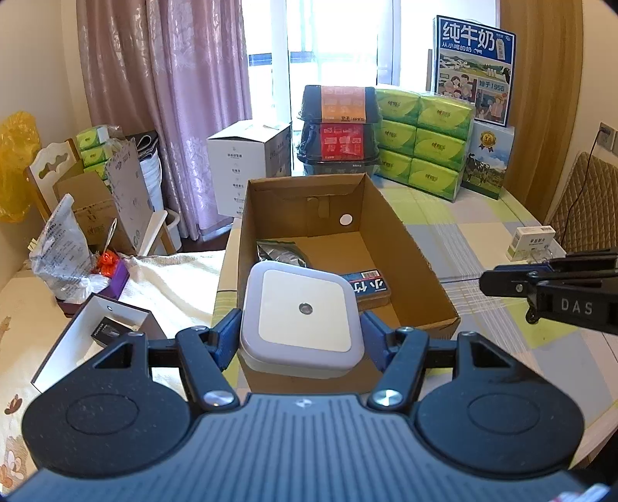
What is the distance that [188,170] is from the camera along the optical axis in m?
1.537

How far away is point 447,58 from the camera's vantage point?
1.829 ft

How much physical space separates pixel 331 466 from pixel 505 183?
1126 millimetres

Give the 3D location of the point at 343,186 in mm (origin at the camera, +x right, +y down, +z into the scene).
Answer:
(71, -105, 504)

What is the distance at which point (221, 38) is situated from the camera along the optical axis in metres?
1.148

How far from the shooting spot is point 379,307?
0.414 meters

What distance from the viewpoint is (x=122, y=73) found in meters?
1.180

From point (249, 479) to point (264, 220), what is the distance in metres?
0.508

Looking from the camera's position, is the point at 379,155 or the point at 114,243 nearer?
the point at 379,155

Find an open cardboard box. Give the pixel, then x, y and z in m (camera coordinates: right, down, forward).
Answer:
[406,239], at (0.135, -0.007, 0.362)

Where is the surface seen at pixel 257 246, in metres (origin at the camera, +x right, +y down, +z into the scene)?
(-0.080, 0.002, 0.495)

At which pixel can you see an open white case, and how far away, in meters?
[71,346], 0.551 meters

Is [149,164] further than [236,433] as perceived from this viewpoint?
Yes

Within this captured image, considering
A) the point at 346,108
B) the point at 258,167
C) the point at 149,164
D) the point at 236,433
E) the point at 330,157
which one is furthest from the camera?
the point at 149,164

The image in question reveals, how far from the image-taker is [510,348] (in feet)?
1.098

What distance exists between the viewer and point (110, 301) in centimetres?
64.8

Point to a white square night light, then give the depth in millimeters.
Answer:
(303, 313), 143 millimeters

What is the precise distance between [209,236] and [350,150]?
139.7 centimetres

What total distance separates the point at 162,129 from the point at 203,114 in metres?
0.246

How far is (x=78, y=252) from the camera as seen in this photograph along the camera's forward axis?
2.584ft
